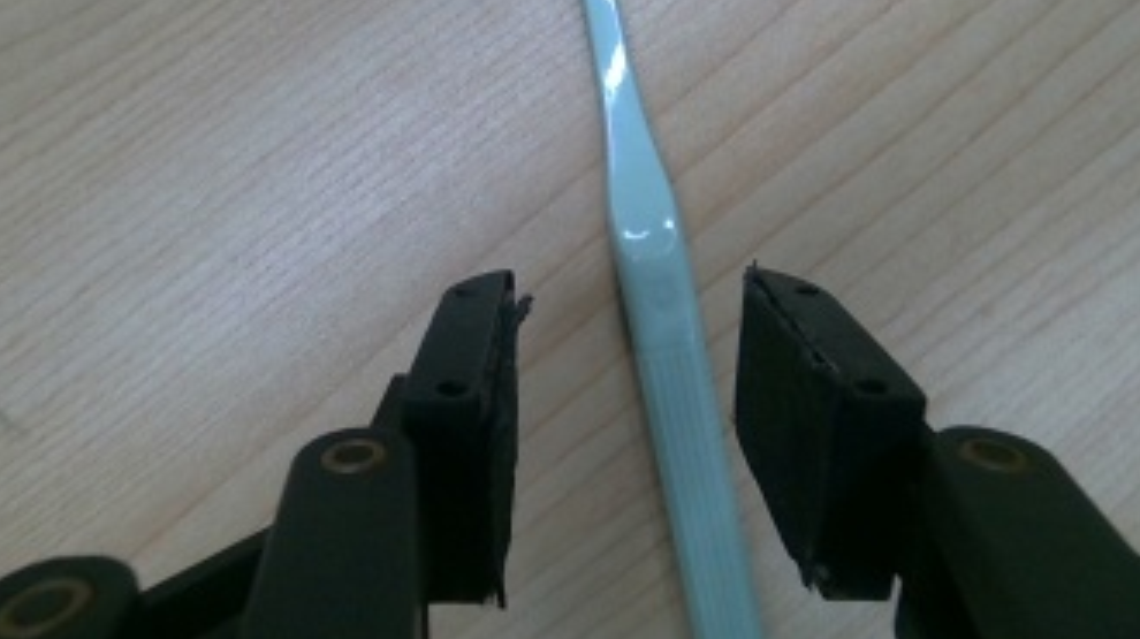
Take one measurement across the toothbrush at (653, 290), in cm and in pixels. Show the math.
Real span: about 1.2 cm
Opposite edges: (623, 296), (691, 283)
Apparent span = sqrt((691 - 623)^2 + (296 - 283)^2) = 69 px
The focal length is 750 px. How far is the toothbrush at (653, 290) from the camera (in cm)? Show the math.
Distance = focal length * real span / apparent span = 750 * 1.2 / 69 = 13.0 cm
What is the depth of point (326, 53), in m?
0.136
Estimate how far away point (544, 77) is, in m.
0.136
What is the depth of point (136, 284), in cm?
14.1
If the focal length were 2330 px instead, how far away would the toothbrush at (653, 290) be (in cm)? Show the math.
Distance = focal length * real span / apparent span = 2330 * 1.2 / 69 = 40.5 cm
